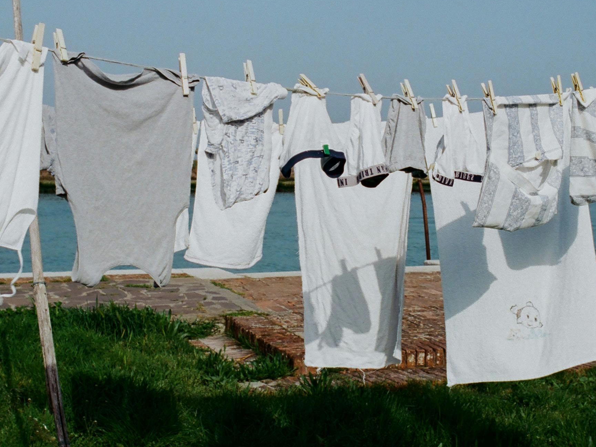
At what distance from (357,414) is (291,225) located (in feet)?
56.0

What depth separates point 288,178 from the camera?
3674mm

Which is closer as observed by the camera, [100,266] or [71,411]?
[100,266]

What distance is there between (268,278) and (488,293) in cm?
715

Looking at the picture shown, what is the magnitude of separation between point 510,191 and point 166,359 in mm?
3294

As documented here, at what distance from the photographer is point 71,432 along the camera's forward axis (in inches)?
180

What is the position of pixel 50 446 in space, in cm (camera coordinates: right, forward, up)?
(-130, 443, -118)

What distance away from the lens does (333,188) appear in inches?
156

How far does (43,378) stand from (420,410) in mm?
2384

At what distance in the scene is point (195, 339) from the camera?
708 centimetres

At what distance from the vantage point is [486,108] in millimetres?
3308

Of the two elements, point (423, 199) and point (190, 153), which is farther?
point (423, 199)

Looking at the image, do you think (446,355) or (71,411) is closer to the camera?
(446,355)

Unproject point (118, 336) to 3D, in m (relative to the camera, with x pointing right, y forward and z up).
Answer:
(-1.38, 6.47, -0.87)

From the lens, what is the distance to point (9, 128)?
8.74 ft

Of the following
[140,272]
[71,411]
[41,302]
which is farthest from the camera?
[140,272]

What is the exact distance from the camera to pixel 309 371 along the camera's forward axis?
5840 millimetres

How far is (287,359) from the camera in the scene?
19.3 feet

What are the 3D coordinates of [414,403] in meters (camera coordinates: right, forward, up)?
(0.67, 4.72, -1.03)

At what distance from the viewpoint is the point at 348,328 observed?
409 cm

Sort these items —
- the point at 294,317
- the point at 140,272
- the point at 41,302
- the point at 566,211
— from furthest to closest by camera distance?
the point at 140,272, the point at 294,317, the point at 566,211, the point at 41,302

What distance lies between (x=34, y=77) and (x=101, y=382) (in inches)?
107

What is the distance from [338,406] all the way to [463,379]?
1.06 meters
